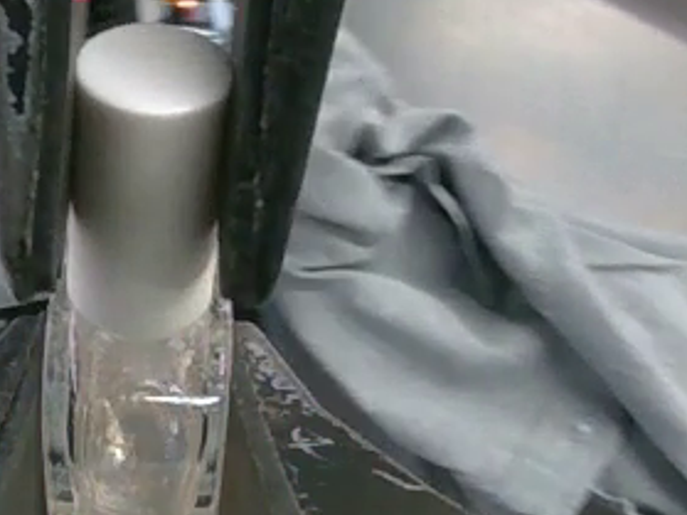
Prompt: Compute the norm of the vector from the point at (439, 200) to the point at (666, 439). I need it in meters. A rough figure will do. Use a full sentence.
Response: Measured point to point, the point at (439, 200) and the point at (666, 439) are 0.13m apart.

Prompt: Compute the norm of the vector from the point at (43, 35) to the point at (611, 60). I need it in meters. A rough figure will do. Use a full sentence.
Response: Measured point to point, the point at (43, 35) and the point at (611, 60) are 0.59m apart.

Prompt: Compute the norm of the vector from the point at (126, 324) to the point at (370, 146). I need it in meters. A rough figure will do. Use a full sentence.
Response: Measured point to point, the point at (126, 324) and the point at (370, 146) are 0.33m apart.

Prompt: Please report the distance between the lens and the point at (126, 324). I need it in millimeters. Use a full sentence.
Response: The estimated depth of the point at (126, 324) from the camera is 106mm.

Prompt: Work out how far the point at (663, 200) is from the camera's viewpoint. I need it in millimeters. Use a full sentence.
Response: The distance from the camera to the point at (663, 200) is 603mm.

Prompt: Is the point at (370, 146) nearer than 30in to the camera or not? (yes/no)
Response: Yes.

